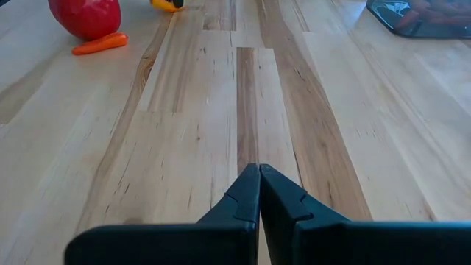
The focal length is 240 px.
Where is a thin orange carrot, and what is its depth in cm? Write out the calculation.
Position in the image: (99, 44)
Opposite edges: (72, 50), (127, 37)
Size in the image = sqrt((127 - 72)**2 + (50 - 37)**2) = 57 px
Real size ~ 5.7 cm
Depth = focal length * real size / size in the image = 240 * 5.7 / 57 = 24.0 cm
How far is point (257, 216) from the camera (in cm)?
6.4
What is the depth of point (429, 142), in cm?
20.1
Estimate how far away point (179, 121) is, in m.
0.20
